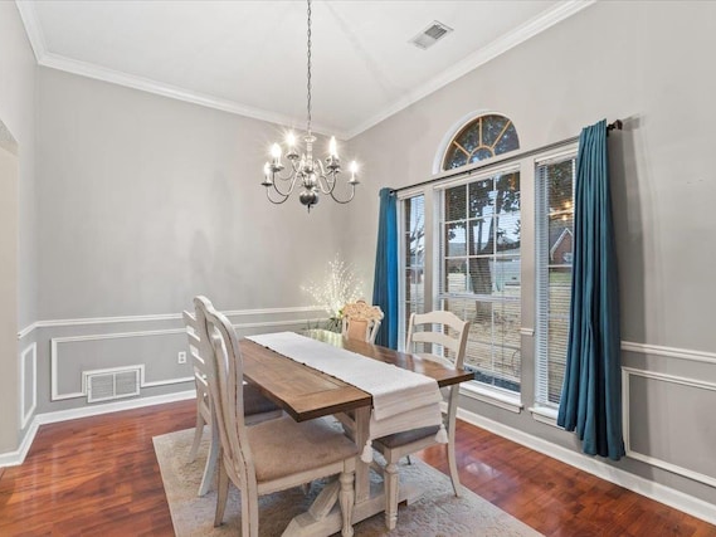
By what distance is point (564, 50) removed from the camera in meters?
2.63

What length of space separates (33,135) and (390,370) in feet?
11.0

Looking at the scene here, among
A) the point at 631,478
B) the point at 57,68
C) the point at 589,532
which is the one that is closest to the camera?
the point at 589,532

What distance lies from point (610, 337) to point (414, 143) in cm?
249

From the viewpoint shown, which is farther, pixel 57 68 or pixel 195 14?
pixel 57 68

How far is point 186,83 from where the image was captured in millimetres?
3645

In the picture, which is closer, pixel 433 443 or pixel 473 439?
pixel 433 443

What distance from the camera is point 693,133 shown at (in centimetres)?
207

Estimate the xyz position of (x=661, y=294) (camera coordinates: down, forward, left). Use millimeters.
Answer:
(149, 2184, -1711)

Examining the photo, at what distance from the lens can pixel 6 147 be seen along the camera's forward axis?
2549mm

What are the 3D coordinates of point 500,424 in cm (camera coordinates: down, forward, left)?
(122, 302, -111)

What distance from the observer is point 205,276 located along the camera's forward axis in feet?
12.9

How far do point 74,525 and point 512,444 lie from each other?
2.72 meters

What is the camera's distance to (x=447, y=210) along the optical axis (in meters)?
3.67

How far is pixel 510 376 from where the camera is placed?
3071mm

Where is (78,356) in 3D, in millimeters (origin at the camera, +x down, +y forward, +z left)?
(768, 3333, 2438)

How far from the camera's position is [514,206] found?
10.0 feet

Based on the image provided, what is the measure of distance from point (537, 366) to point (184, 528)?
95.2 inches

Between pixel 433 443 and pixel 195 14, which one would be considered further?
pixel 195 14

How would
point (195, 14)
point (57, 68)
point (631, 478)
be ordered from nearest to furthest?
point (631, 478) < point (195, 14) < point (57, 68)

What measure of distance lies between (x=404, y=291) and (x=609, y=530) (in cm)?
261

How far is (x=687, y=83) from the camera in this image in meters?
2.09

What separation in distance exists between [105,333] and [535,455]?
3.65m
